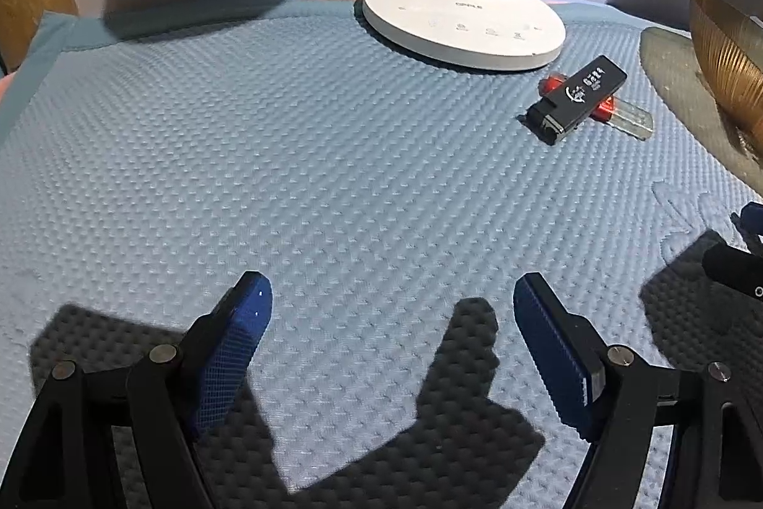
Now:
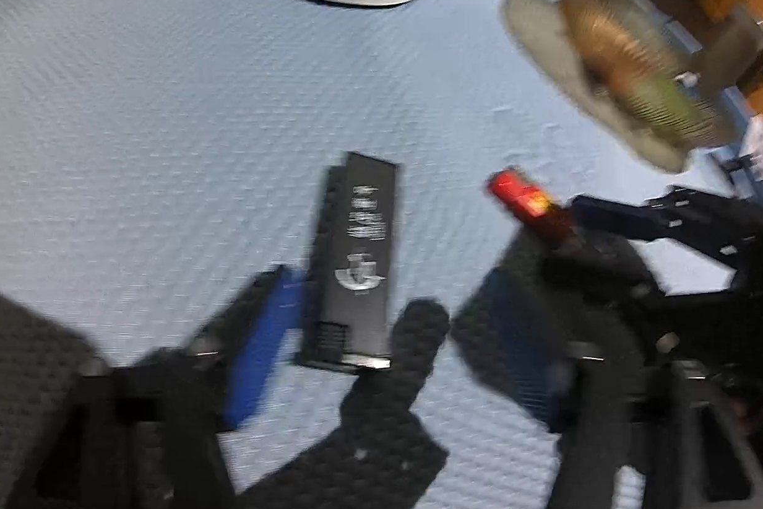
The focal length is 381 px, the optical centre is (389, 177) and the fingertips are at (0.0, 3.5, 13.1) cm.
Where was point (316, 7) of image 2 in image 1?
[461, 76]
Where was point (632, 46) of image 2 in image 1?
out of view
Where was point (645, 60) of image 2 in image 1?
out of view
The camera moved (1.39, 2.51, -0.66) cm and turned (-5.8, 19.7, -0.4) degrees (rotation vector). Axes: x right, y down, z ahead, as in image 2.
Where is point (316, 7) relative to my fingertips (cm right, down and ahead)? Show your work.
Match in image 1: (461, 76)
Lens distortion: too large to triangulate
Depth by eye: about 22.6 cm
Right of the camera: about -4.7 cm
Down from the camera: about -11.0 cm
Offset = (right, down, depth) - fingertips = (-4.7, -11.0, 22.6) - (0.0, 3.5, 13.1) = (-4.7, -14.5, 9.5) cm
Between the fingers? no
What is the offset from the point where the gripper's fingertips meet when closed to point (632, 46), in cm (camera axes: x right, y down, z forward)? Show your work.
Match in image 1: out of view, so can't triangulate
Depth by eye: about 23.9 cm
Right of the camera: about 18.8 cm
Down from the camera: about -10.1 cm
Offset = (right, down, depth) - fingertips = (18.8, -10.1, 23.9) - (0.0, 3.5, 13.1) = (18.8, -13.6, 10.8) cm
Between the fingers? no
